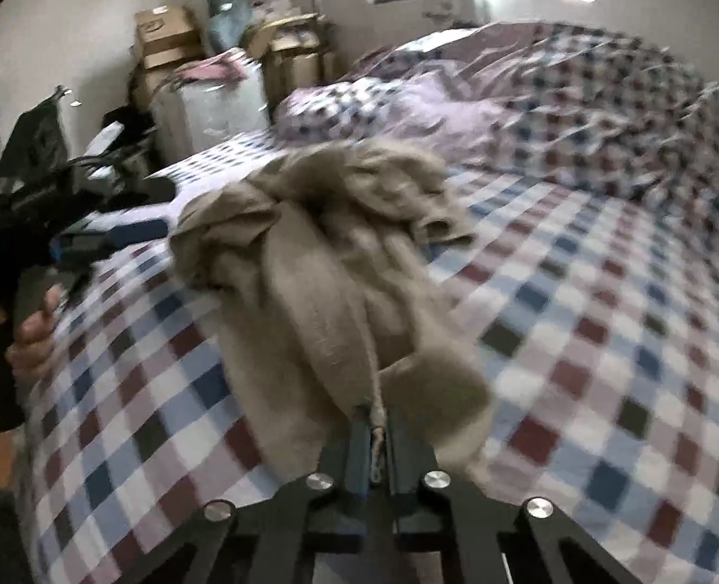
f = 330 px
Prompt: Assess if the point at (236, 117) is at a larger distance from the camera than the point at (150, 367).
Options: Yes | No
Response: Yes

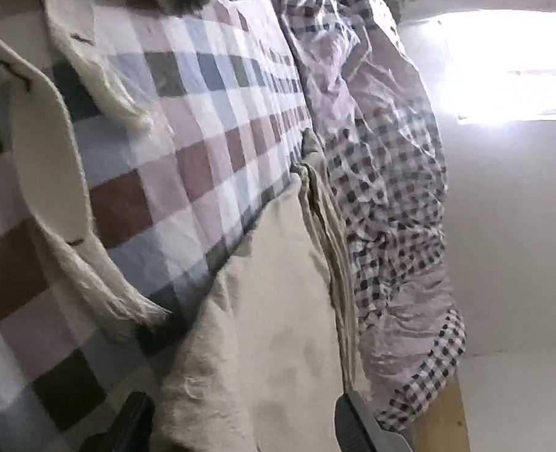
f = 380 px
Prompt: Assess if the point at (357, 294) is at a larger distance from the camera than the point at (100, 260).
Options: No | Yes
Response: Yes

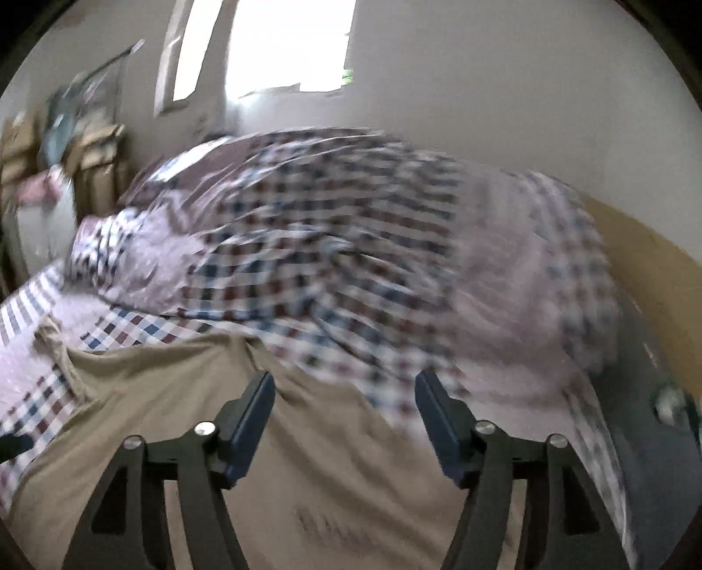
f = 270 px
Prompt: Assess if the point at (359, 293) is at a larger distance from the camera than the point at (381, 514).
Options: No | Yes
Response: Yes

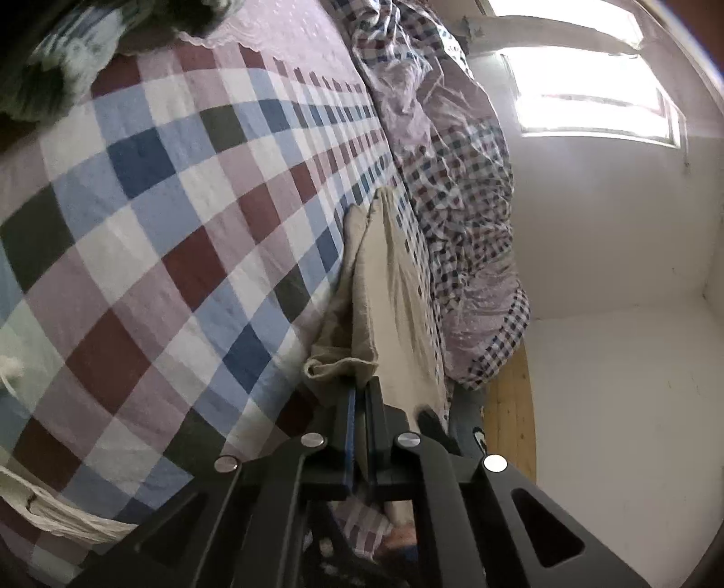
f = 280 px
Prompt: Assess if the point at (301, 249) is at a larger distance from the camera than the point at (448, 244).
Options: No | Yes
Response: No

